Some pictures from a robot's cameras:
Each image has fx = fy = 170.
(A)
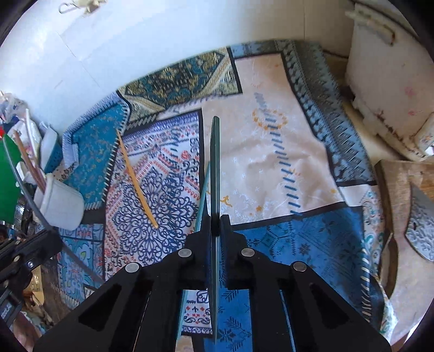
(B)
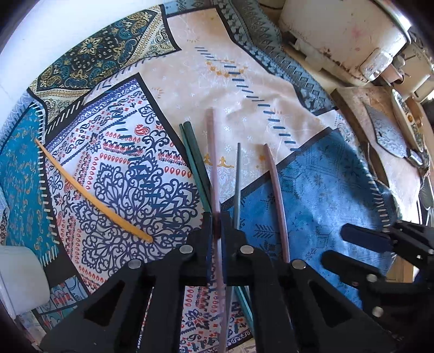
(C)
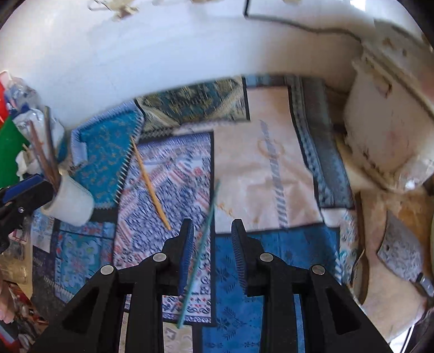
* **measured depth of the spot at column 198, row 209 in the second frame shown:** 13.8 centimeters
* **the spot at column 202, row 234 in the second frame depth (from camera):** 9.3 centimeters
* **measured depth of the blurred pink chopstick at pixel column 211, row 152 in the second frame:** 15.1 centimeters
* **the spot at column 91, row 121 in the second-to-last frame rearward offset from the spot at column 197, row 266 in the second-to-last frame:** 7.9 centimeters
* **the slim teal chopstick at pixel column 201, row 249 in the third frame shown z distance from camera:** 22.8 centimeters
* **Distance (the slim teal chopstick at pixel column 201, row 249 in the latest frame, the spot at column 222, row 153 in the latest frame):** 16.4 centimeters
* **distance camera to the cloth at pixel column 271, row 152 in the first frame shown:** 20.3 centimeters
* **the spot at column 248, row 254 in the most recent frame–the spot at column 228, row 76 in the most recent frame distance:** 33.9 centimeters
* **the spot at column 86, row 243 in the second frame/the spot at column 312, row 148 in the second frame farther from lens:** the spot at column 312, row 148 in the second frame
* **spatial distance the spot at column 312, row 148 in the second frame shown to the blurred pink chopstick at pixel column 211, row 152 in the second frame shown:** 11.7 centimeters
